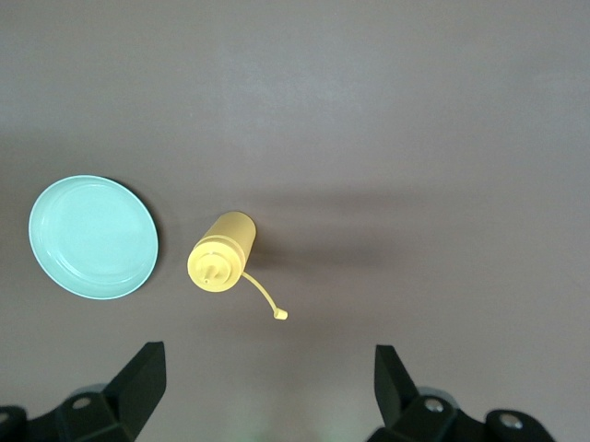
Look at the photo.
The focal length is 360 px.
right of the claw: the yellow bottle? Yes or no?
No

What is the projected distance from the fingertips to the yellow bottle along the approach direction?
0.234 m

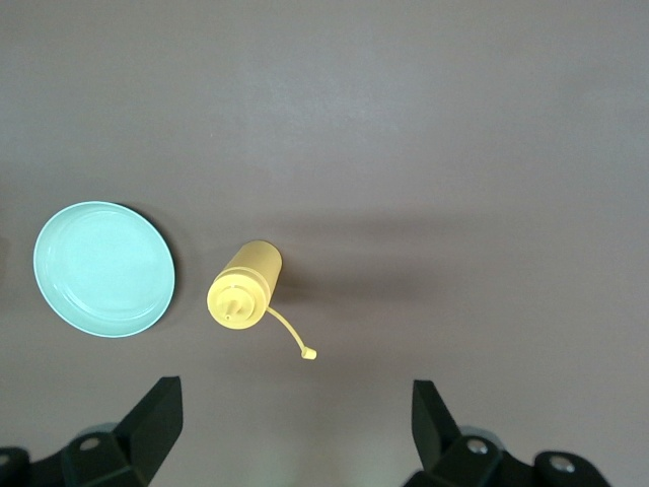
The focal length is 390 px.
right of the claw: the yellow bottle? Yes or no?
No

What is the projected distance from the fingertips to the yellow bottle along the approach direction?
0.236 m

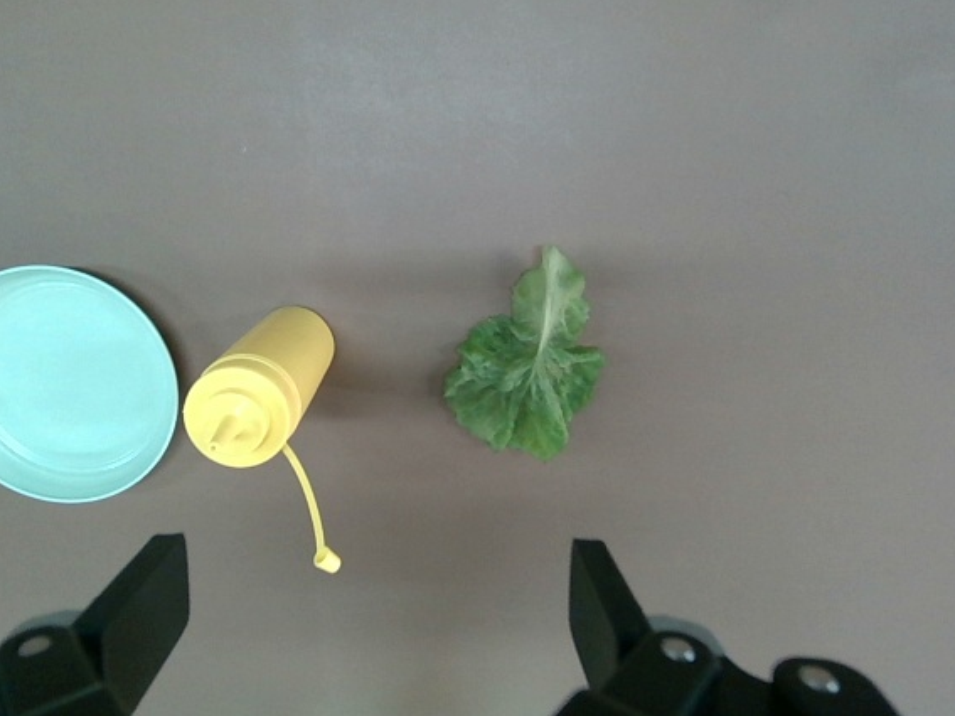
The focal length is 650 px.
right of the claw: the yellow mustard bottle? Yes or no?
No

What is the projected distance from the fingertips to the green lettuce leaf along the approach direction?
0.350 m

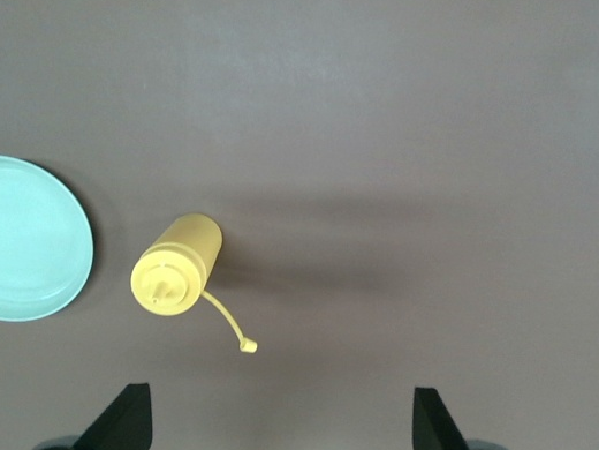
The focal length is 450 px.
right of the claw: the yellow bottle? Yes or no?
No

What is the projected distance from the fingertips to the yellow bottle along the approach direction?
0.226 m

